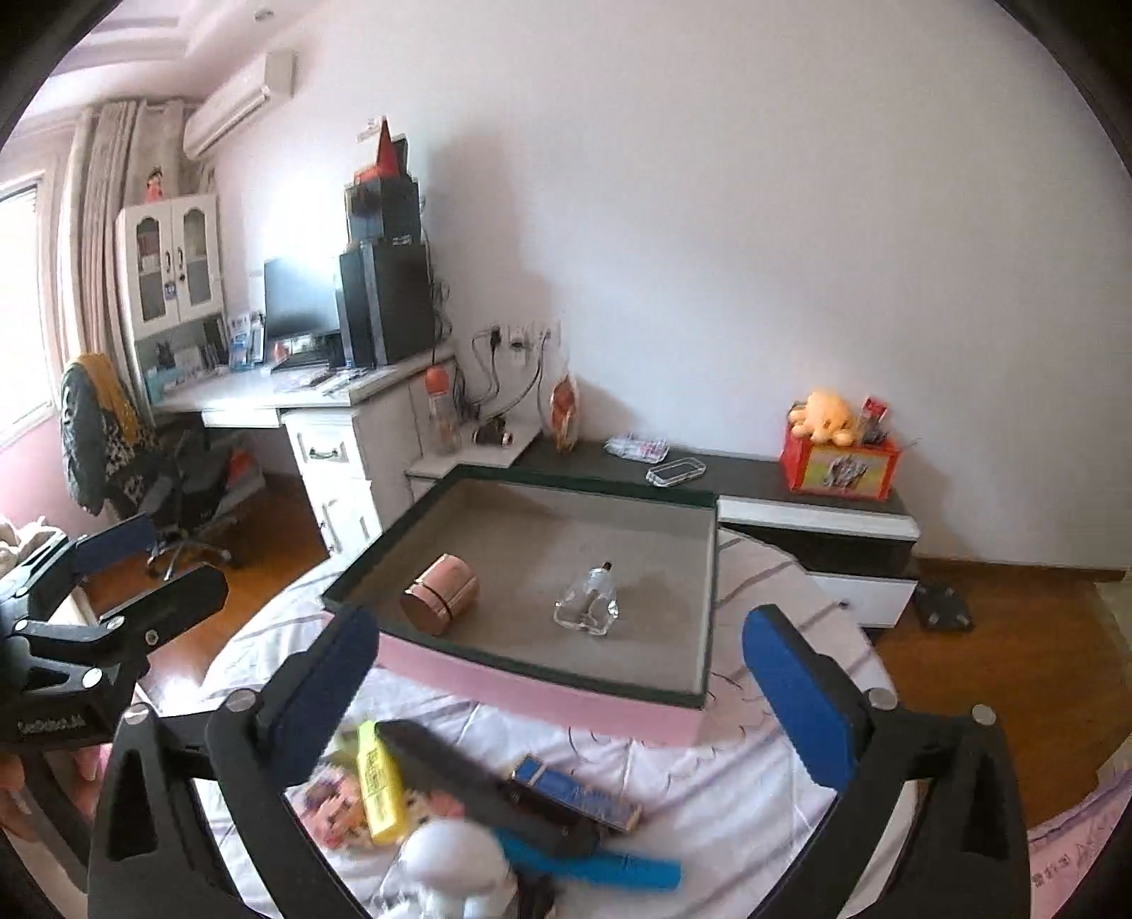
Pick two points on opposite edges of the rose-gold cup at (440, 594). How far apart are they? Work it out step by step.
Actual size ≈ 4.6 cm
Opposite edges: (421, 574), (462, 617)
Size in pixels = √((462 − 421)² + (617 − 574)²) = 59 px
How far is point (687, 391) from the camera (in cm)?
124.0
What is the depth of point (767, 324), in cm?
107.5
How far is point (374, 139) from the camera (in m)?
0.89
